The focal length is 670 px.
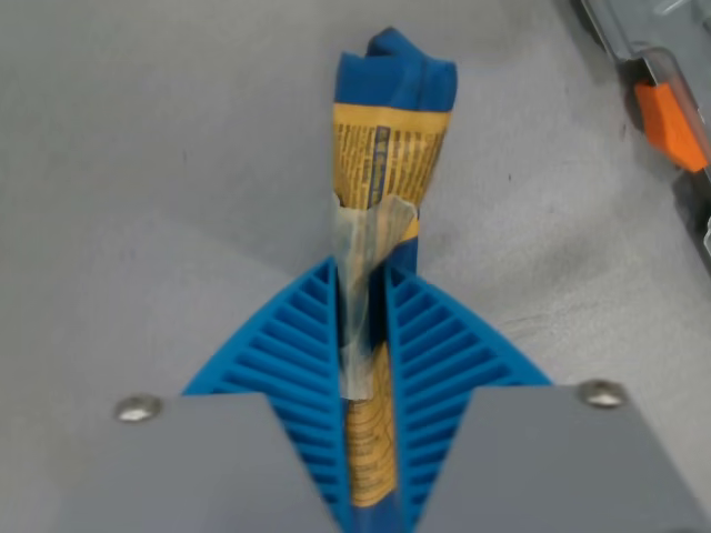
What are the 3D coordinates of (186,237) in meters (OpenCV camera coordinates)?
(-0.054, -0.011, 0.209)

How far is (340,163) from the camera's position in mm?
165

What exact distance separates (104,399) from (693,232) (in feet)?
0.66

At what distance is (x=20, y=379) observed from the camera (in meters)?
0.23

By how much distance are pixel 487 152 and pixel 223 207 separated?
8.1 cm

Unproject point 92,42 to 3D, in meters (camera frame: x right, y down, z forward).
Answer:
(-0.073, -0.064, 0.187)

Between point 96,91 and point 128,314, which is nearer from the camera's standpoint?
point 96,91

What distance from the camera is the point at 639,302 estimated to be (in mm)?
219

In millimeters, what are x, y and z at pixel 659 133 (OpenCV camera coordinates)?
(82, -38, 184)

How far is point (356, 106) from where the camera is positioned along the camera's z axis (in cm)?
15.9

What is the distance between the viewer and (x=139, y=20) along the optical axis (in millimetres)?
185

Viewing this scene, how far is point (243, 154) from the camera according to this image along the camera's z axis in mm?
199

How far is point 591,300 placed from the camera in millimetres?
219

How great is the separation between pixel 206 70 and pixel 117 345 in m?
0.10

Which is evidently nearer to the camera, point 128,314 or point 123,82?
point 123,82

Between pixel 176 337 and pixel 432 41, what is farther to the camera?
pixel 176 337

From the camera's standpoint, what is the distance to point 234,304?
218 mm

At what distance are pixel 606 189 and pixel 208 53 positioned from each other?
0.12 m

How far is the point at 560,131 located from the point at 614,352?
0.257 feet

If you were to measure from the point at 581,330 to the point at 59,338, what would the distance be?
172 mm

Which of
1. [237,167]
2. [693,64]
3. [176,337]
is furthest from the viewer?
[176,337]

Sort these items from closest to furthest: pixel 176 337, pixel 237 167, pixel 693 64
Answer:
pixel 693 64 → pixel 237 167 → pixel 176 337

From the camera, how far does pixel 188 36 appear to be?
18.6cm
